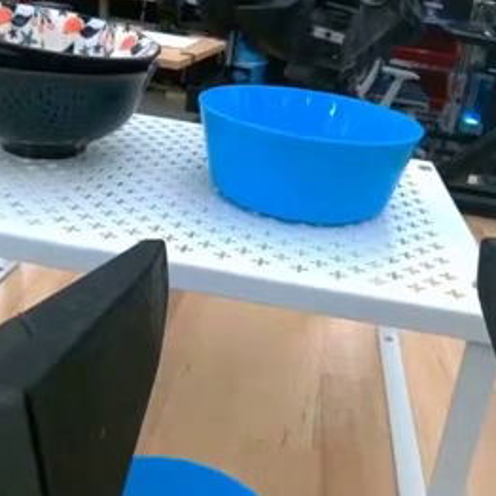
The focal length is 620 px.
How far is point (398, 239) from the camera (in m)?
0.292
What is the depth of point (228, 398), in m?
0.371
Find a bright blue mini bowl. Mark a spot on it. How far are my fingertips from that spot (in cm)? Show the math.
Where the fingertips would meet: pixel (330, 272), depth ~ 11.0 cm
Bright blue mini bowl: pixel (309, 148), depth ~ 27.3 cm
Ahead = object depth - fingertip depth = 27.3 - 11.0 = 16.3 cm
Right of the fingertips ~ 0.6 cm
Down from the fingertips ~ -2.6 cm
Total distance = sqrt(ahead**2 + right**2 + down**2) = sqrt(16.3**2 + 0.6**2 + (-2.6)**2) = 16.5 cm
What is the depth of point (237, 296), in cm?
24.1
